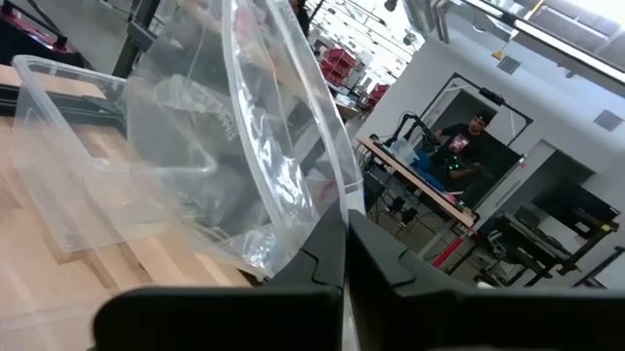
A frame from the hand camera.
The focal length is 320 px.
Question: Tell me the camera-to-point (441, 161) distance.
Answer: Point (441, 161) sits about 3.05 m away.

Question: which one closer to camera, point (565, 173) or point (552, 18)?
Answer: Point (552, 18) is closer to the camera.

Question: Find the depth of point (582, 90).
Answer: 4.26 m or so.

